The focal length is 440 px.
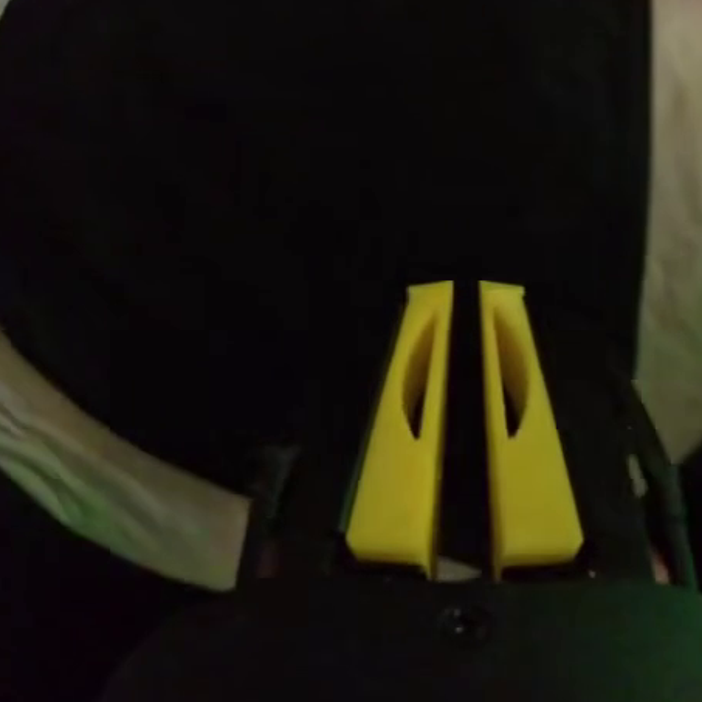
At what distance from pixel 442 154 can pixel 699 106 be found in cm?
23.7

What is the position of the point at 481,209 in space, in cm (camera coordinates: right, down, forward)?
(8.6, -9.5, 27.5)

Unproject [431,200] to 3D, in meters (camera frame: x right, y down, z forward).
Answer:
(0.052, -0.102, 0.282)

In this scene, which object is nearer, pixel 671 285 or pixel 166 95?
pixel 671 285

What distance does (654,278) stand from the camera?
249mm

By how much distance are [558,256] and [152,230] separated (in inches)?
11.87

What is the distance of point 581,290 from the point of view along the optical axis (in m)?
0.259

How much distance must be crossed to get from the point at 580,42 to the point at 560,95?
0.219ft

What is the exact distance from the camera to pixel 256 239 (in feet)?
0.999

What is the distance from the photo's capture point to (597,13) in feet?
0.876

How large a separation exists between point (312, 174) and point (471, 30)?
0.182m

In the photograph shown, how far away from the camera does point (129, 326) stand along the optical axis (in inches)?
12.55

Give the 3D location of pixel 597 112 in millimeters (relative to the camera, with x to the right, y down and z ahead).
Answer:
(182, -183, 263)

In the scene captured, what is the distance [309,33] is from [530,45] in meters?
0.189

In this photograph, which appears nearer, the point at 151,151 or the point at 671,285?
the point at 671,285

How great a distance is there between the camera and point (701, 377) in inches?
9.43

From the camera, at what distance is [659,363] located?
0.809 ft

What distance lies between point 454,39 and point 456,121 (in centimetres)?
8.4

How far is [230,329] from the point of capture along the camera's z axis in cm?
30.3

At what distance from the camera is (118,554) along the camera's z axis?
12.50 inches
